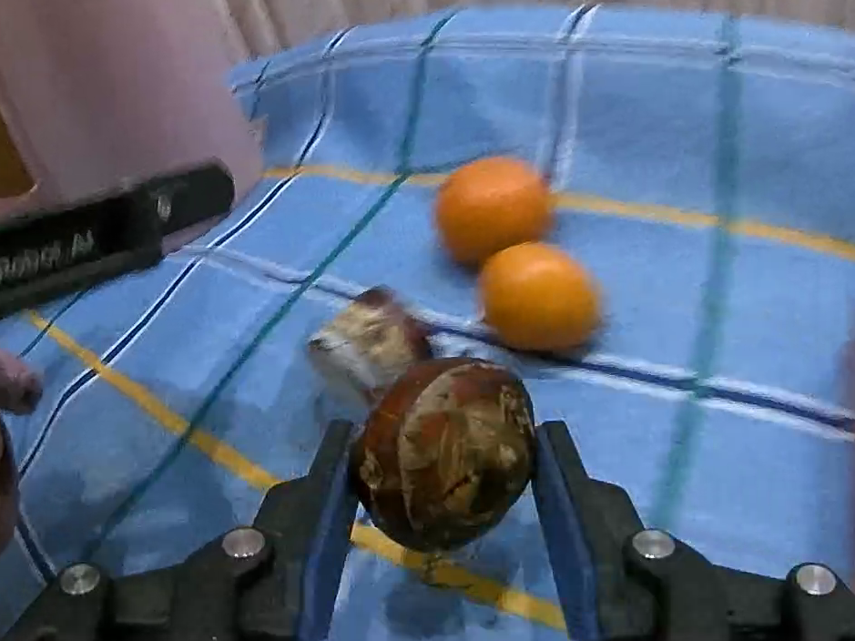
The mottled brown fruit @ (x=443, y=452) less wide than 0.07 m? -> Yep
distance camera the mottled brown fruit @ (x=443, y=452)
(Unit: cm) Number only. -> 10.1
